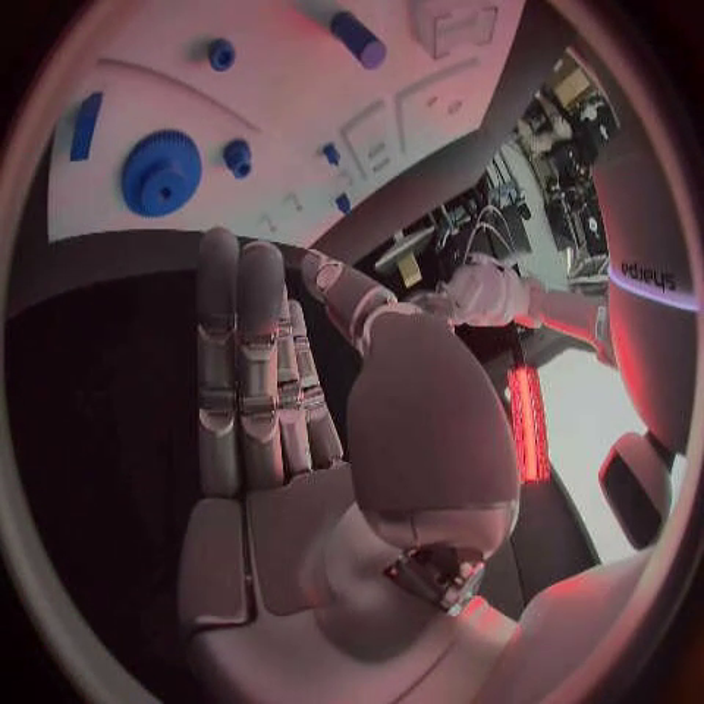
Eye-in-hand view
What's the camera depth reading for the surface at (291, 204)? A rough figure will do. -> 23 cm
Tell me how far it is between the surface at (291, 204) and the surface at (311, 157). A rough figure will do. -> 7 cm
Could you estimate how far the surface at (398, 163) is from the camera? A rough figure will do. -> 25 cm
